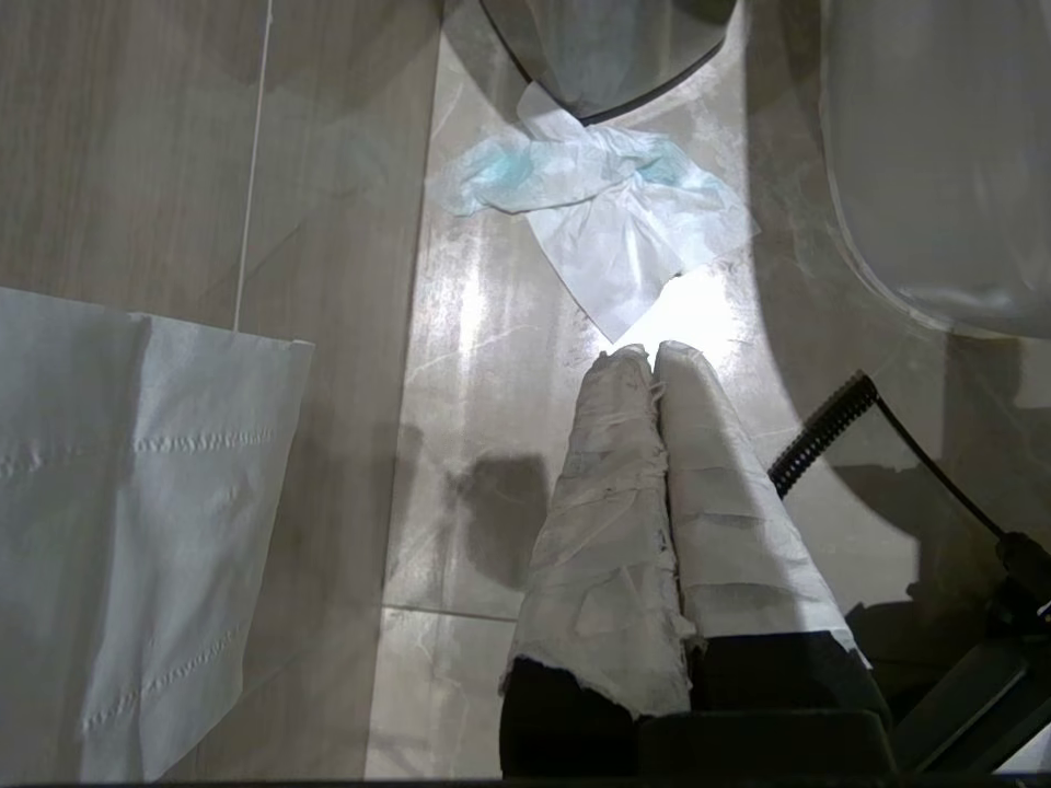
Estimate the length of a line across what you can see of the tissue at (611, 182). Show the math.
True size ≈ 13.9 cm
Edge pixels: (549, 261), (651, 133)
Size in pixels = sqrt((651 - 549)^2 + (261 - 133)^2) = 164 px
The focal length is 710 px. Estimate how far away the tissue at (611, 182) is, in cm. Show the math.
Distance = focal length * true size / size in pixels = 710 * 13.9 / 164 = 60.2 cm
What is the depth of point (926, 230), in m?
0.517
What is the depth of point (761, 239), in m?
0.614
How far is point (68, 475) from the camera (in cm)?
11.3
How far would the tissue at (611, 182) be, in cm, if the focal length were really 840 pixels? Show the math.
Distance = focal length * true size / size in pixels = 840 * 13.9 / 164 = 71.2 cm
